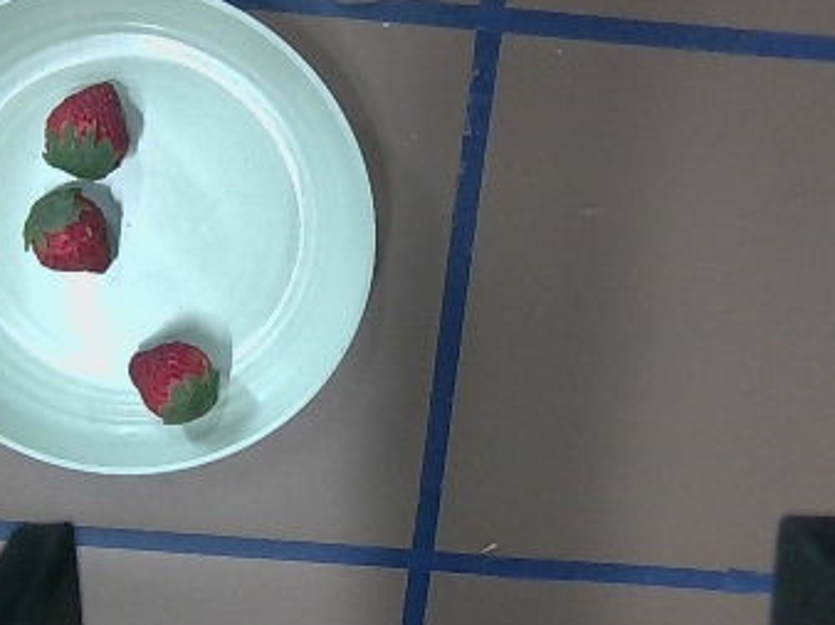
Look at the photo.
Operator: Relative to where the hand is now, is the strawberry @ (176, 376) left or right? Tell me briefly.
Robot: For the strawberry @ (176, 376), it's left.
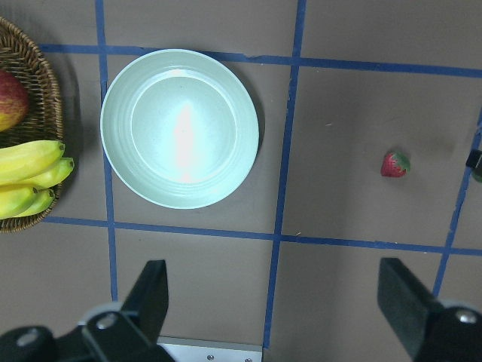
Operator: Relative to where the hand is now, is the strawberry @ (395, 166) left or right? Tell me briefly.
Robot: For the strawberry @ (395, 166), it's right.
